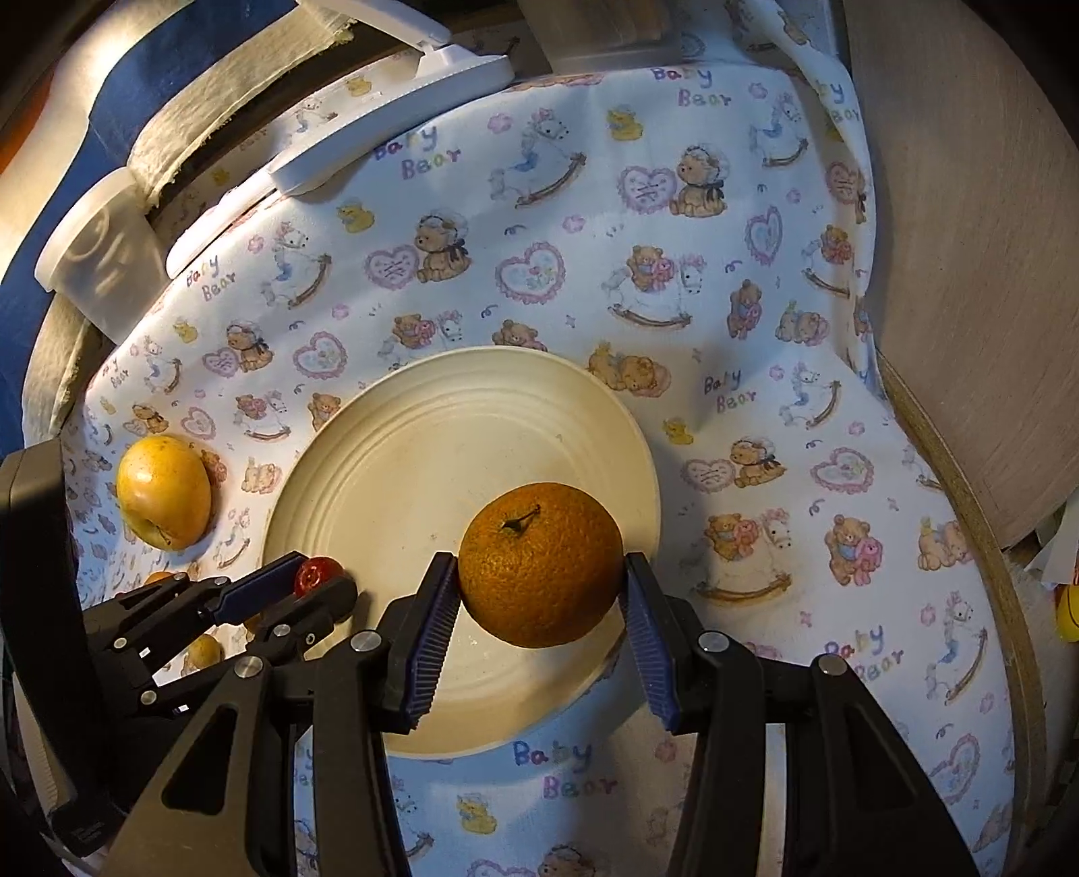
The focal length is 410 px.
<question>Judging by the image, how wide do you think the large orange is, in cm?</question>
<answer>4.6 centimetres</answer>
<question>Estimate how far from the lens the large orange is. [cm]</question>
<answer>10.2 centimetres</answer>
